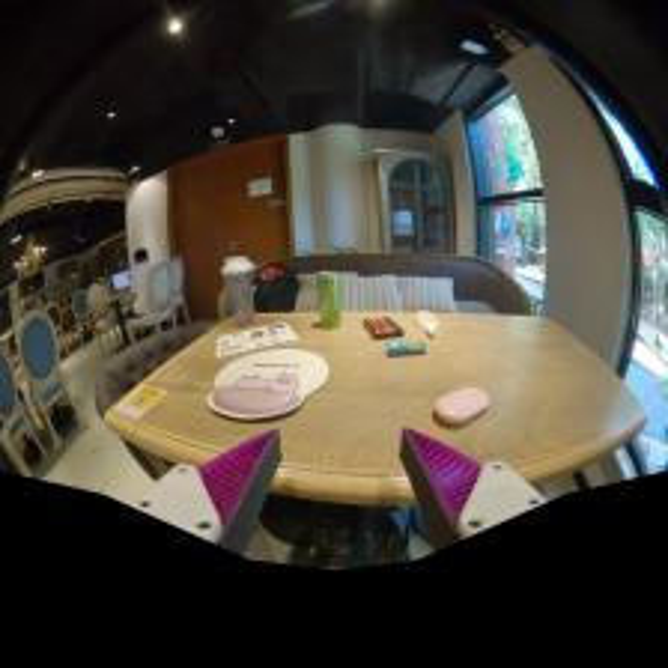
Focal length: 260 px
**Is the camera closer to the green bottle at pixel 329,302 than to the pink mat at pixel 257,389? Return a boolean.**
False

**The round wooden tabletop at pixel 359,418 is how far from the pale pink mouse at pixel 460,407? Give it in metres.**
0.152 m.

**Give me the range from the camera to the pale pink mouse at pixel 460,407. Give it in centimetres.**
34.0 cm.

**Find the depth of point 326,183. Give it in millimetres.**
2810 mm.

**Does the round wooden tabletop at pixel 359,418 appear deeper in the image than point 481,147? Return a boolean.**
False

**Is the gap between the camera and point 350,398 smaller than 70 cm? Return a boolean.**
True

